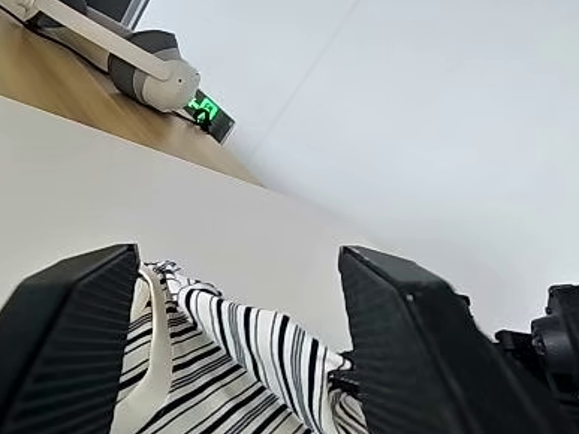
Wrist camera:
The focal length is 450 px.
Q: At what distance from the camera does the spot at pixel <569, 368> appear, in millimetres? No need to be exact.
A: It's 204 mm away.
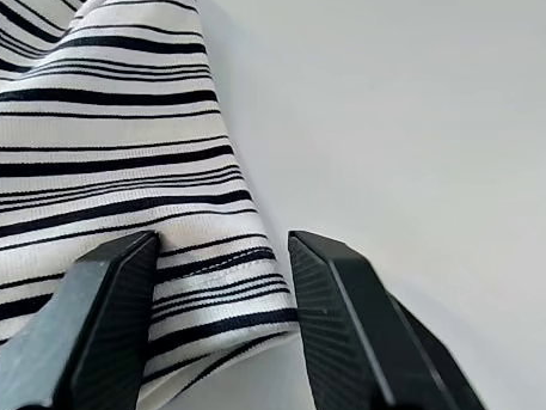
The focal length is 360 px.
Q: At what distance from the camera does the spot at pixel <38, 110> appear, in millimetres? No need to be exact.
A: It's 99 mm away.
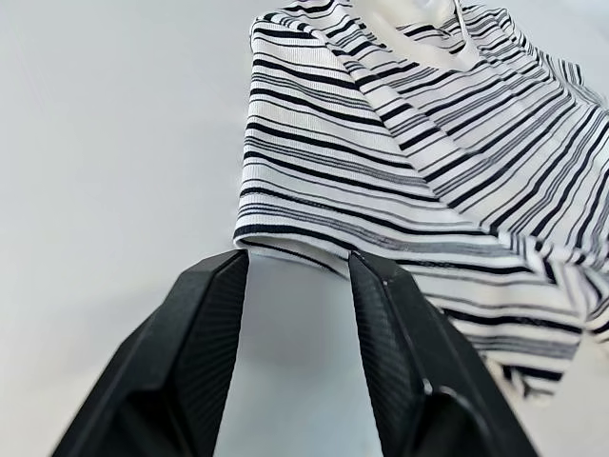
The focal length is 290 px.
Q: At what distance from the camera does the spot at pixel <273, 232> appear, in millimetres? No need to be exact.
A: It's 102 mm away.
